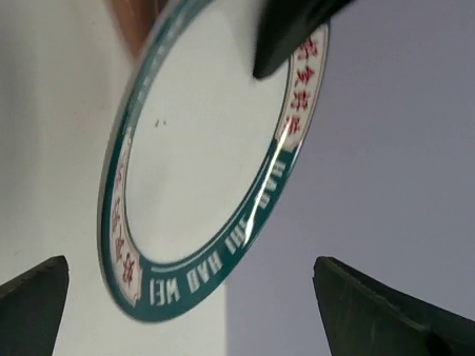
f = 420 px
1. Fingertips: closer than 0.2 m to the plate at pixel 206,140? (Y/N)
Y
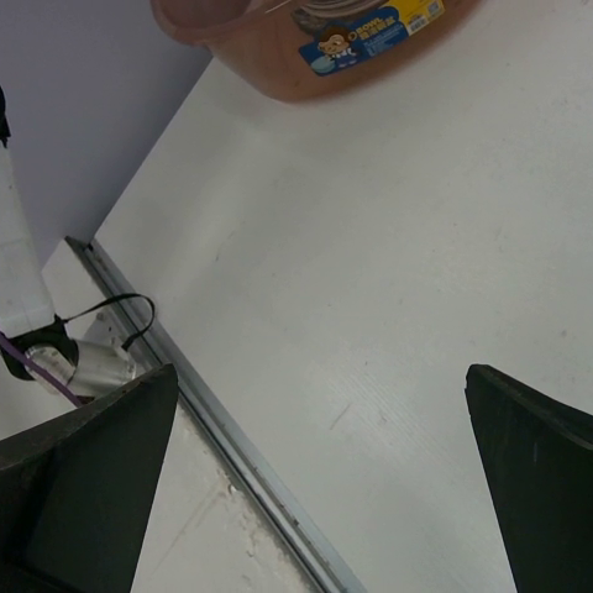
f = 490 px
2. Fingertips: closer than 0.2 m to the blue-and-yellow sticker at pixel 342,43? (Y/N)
N
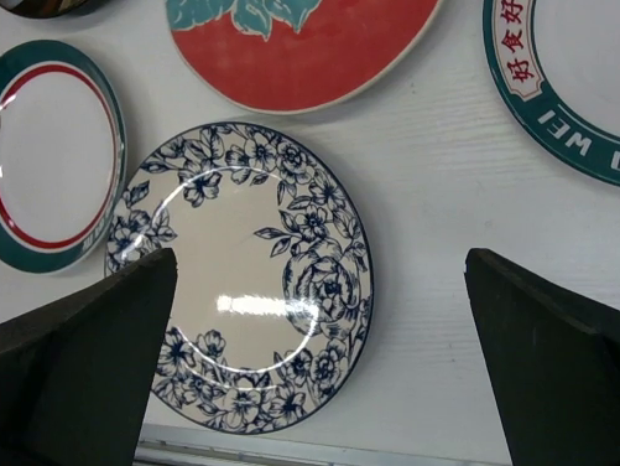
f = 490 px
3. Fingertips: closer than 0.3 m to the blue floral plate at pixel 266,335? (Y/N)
Y
